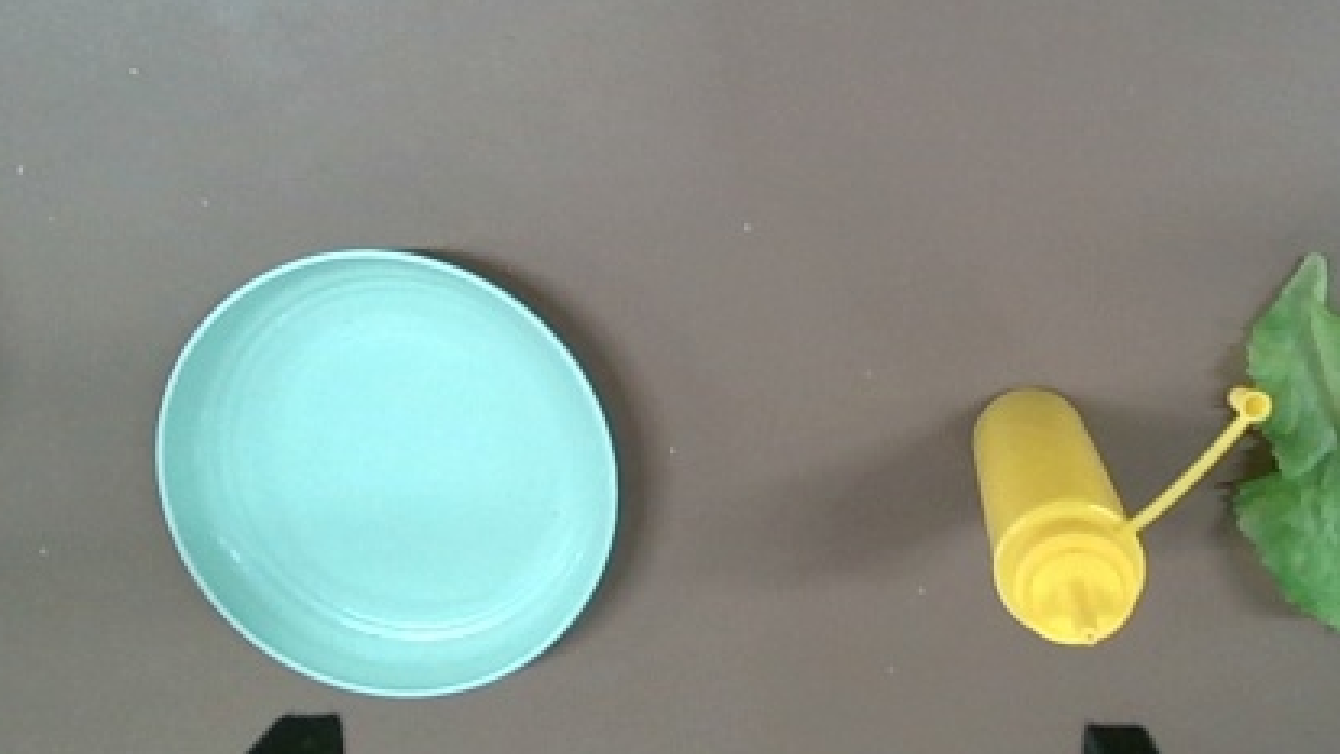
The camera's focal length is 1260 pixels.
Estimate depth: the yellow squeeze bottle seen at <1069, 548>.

38.6 cm or so.

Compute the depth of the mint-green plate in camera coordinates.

Estimated at 54.2 cm.

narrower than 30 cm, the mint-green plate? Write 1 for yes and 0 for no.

1

